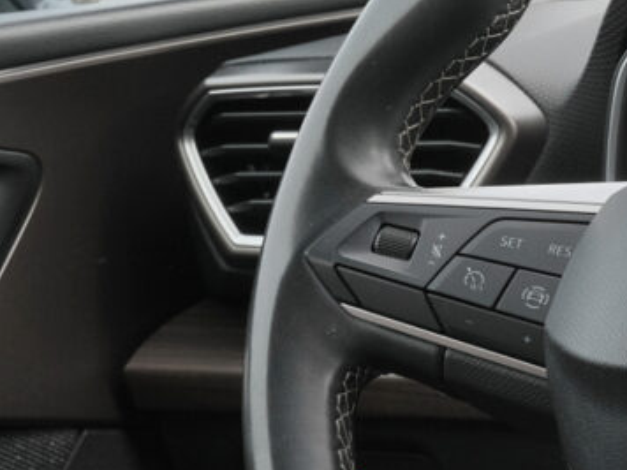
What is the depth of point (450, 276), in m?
0.995
